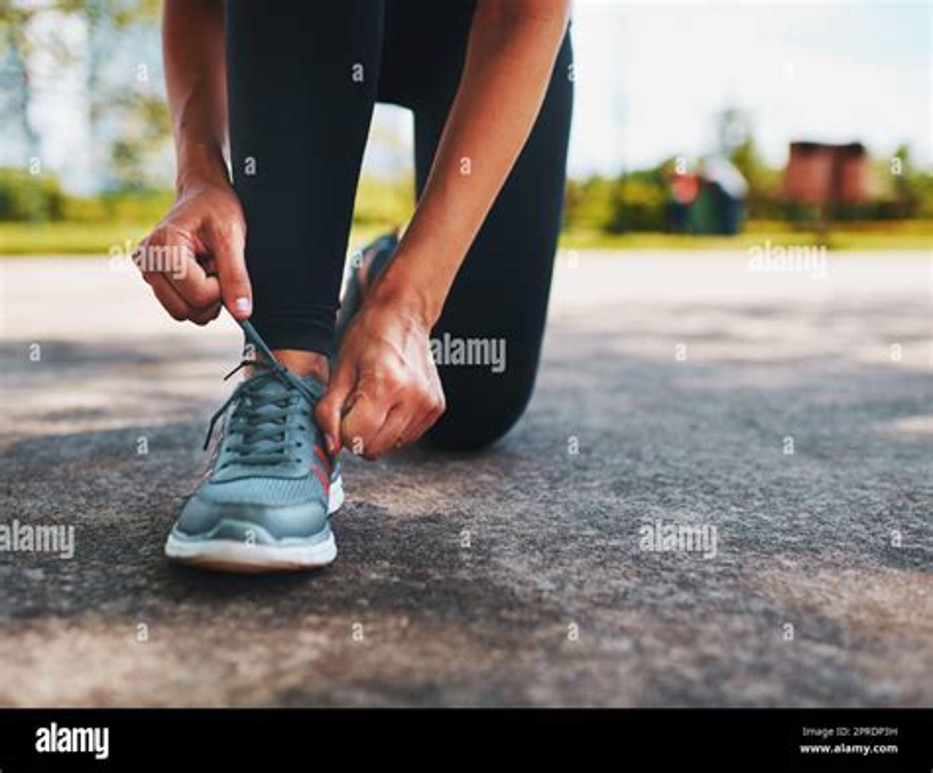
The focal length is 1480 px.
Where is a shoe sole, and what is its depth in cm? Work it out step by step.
Location: (258, 551)
Edge pixels: (170, 559), (333, 539)
Span in the image = √((333 − 170)² + (559 − 539)²) = 164 px
Physical span ≈ 9.8 cm
Distance = focal length × physical span ÷ span in the image = 1480 × 9.8 ÷ 164 = 88.4 cm
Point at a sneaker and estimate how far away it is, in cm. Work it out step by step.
Location: (262, 480)
Edge pixels: (243, 571), (286, 368)
Span in the image = √((286 − 243)² + (571 − 368)²) = 208 px
Physical span ≈ 12.8 cm
Distance = focal length × physical span ÷ span in the image = 1480 × 12.8 ÷ 208 = 91.1 cm
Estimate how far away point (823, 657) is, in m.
0.797
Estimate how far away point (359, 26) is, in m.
1.001
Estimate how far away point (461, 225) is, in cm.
96.5
